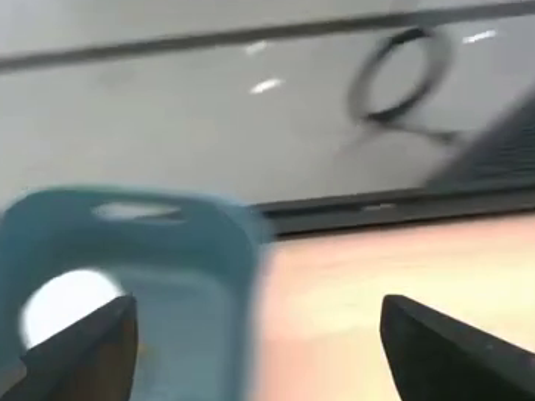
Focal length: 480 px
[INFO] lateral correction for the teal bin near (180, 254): left
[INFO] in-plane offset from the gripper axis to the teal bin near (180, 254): left by 0.034m / down by 0.055m
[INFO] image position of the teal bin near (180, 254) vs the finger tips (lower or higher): higher
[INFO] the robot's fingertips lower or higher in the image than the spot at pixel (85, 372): higher
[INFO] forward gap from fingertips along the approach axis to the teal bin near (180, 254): 0.175m
